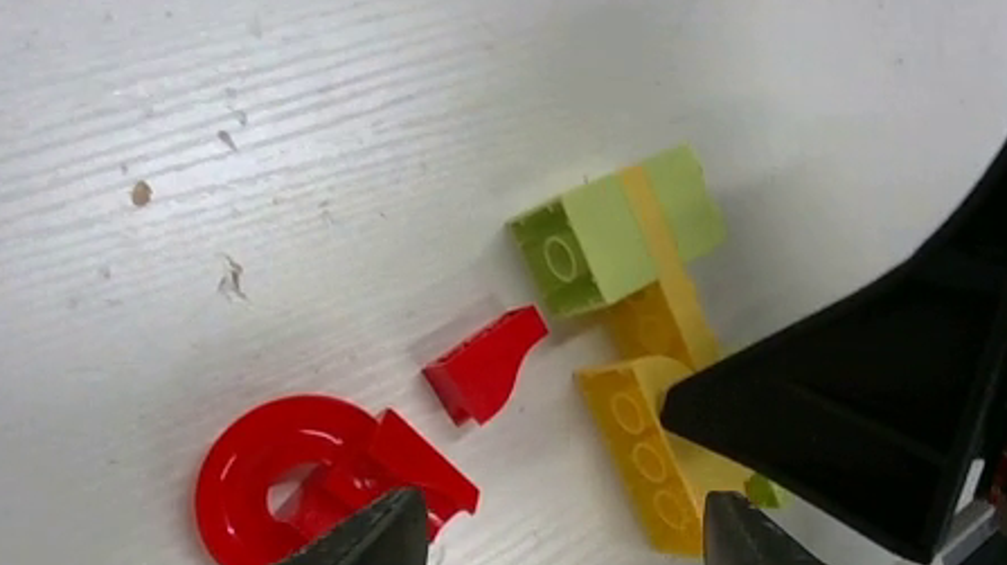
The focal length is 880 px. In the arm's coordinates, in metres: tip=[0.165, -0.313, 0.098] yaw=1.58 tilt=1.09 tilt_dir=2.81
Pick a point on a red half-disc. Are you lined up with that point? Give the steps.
Red half-disc: pixel (291, 489)
Where the gripper would land, going straight down: (389, 508)
Gap right in the picture ≈ -0.026 m
Gap up in the picture ≈ 0.004 m
Picture right, in the arm's axes = (cos(yaw), sin(yaw)) = (cos(1.58), sin(1.58)) = (-0.009, 1.000)
Picture up, in the arm's axes = (-sin(yaw), cos(yaw)) = (-1.000, -0.009)
Move = gap right * picture right + gap up * picture up = -0.026 * (-0.009, 1.000) + 0.004 * (-1.000, -0.009) = (-0.004, -0.026) m
Goal = tip + move = (0.165, -0.313) + (-0.004, -0.026) = (0.161, -0.339) m
Length of the move = sqrt((-0.004)^2 + (-0.026)^2) = 0.026 m
Lined up (within 0.02 m)? 0.026 >= 0.02, so no
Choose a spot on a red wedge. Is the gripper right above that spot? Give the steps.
Red wedge: pixel (485, 365)
Where the gripper would land, going straight down: (389, 508)
Gap right in the picture ≈ 0.020 m
Gap up in the picture ≈ 0.037 m
Picture right, in the arm's axes = (cos(yaw), sin(yaw)) = (cos(1.58), sin(1.58)) = (-0.009, 1.000)
Picture up, in the arm's axes = (-sin(yaw), cos(yaw)) = (-1.000, -0.009)
Move = gap right * picture right + gap up * picture up = 0.020 * (-0.009, 1.000) + 0.037 * (-1.000, -0.009) = (-0.037, 0.020) m
Goal = tip + move = (0.165, -0.313) + (-0.037, 0.020) = (0.128, -0.293) m
Length of the move = sqrt((-0.037)^2 + 0.020^2) = 0.042 m
Lined up (within 0.02 m)? 0.042 >= 0.02, so no
